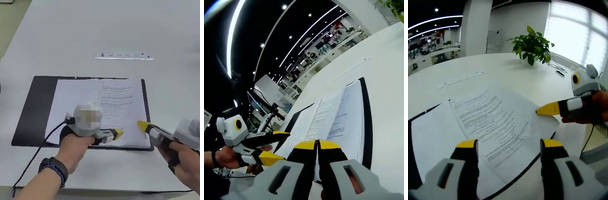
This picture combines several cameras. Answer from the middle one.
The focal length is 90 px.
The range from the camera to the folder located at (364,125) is 14.0 cm.
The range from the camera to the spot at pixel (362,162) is 8.9 cm.
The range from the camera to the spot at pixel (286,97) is 373.1 cm.
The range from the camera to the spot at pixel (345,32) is 291.5 cm.
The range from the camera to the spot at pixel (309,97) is 59.6 cm.
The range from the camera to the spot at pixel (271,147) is 22.8 cm.
